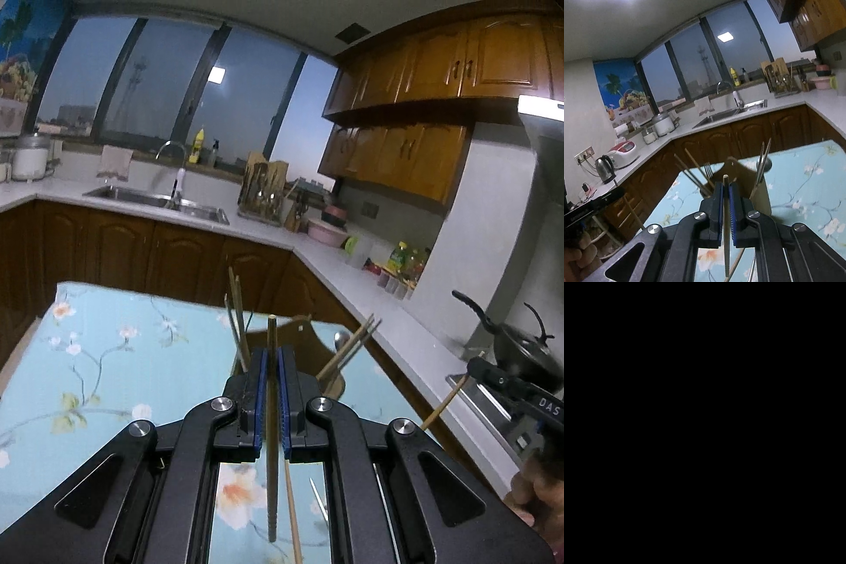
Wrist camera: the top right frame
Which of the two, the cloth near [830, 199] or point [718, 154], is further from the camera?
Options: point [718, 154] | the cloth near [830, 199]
point [718, 154]
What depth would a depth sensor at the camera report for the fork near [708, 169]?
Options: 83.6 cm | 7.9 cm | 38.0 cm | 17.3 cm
38.0 cm
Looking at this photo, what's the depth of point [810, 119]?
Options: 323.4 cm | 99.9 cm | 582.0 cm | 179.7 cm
99.9 cm
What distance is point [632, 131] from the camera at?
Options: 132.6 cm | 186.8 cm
186.8 cm
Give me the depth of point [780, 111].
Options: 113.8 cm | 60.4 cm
113.8 cm
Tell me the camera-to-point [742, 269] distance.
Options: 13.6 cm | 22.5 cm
22.5 cm
